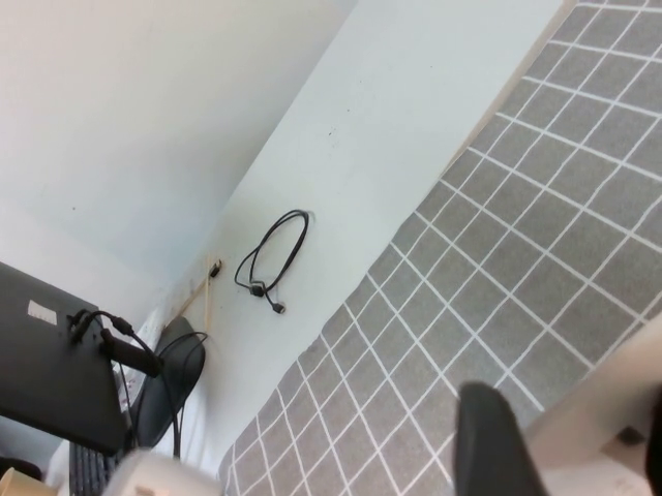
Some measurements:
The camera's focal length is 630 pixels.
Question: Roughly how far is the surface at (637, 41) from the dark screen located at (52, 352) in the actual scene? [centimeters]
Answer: 63.2 centimeters

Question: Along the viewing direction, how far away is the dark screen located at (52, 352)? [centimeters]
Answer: 69.5 centimeters

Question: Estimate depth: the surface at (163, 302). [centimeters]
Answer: 108.3 centimeters

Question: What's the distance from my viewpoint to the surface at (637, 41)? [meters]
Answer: 0.449 meters

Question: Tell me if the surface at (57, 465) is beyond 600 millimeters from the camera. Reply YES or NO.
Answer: YES

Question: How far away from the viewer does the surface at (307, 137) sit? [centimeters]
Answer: 89.3 centimeters

